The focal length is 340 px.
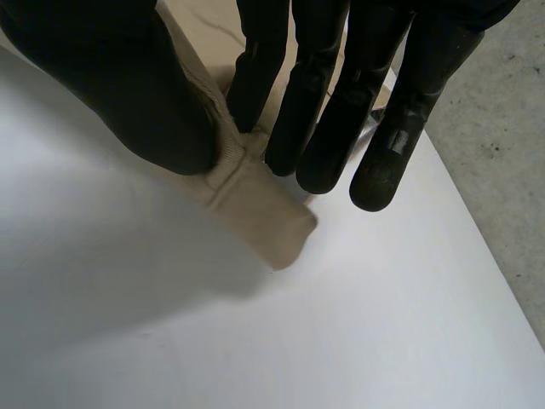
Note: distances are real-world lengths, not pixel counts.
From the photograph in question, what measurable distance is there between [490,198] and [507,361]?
9.30 inches

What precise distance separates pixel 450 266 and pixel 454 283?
0.024 meters

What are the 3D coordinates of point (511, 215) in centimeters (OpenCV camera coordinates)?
(36.9, 2.0, 50.8)

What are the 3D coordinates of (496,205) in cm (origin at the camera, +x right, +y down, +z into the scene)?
(35.6, 0.6, 52.0)

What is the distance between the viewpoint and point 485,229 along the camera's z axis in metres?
0.533

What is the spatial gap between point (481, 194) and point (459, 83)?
0.185 meters

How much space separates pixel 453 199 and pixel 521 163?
0.105 m

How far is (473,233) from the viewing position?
0.530 meters

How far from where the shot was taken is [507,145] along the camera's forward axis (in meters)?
0.506

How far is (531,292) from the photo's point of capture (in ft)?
1.626

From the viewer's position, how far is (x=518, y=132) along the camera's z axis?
1.628 feet

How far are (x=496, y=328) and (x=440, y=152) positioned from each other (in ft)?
0.934

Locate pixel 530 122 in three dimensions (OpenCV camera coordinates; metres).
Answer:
(0.382, -0.116, 0.485)

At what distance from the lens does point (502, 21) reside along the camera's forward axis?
50.3cm

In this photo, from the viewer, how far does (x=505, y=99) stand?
19.87 inches

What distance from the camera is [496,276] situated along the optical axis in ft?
1.673

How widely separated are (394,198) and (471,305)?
0.183 m

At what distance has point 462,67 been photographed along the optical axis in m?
0.542
